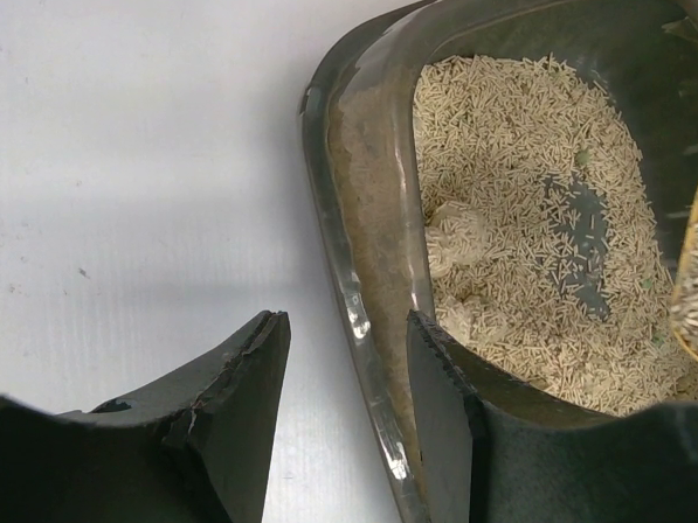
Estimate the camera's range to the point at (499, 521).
6.3 cm

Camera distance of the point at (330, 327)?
26.9 cm

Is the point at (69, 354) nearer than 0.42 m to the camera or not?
yep

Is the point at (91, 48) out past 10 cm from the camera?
yep

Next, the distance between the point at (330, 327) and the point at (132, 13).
20.8 cm

